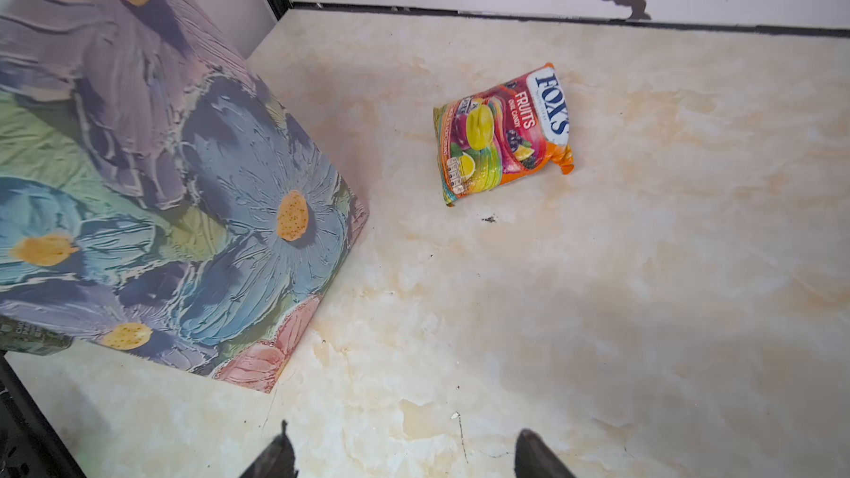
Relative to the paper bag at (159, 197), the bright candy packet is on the right in the image.
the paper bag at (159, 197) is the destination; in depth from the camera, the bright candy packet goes closer
